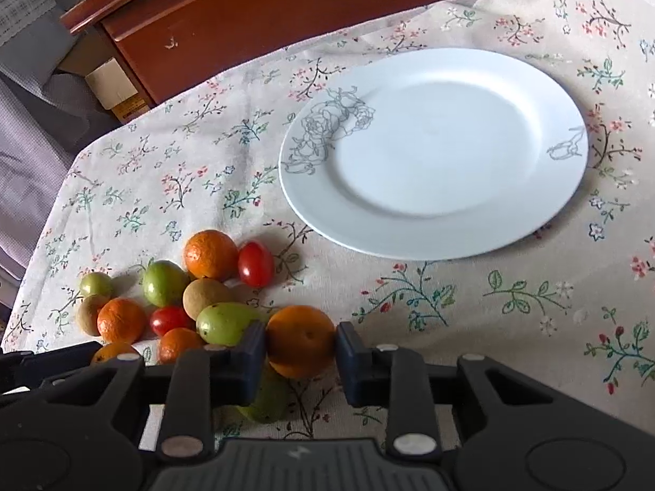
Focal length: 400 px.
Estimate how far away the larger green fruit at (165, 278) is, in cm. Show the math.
Physical size ≈ 2.8 cm
Opposite edges: (156, 305), (172, 262)
Apparent size = √((172 - 156)² + (305 - 262)²) = 46 px
Distance = focal length × physical size / apparent size = 400 × 2.8 / 46 = 24.3 cm
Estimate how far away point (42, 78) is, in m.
0.480
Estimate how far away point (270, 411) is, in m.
0.172
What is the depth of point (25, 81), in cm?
45.9
